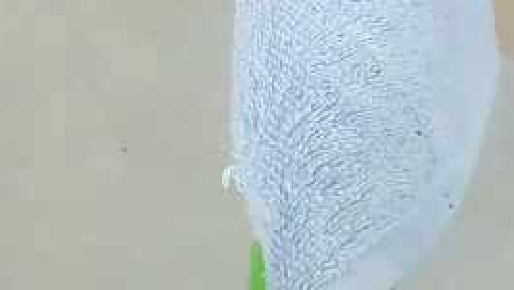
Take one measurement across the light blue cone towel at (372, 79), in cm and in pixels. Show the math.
Real size ≈ 5.7 cm
Endpoints: (235, 74), (493, 85)
Apparent size = √((493 - 235)² + (85 - 74)²) = 258 px
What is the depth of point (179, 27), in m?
1.68
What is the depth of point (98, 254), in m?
2.19
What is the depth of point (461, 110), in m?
0.14
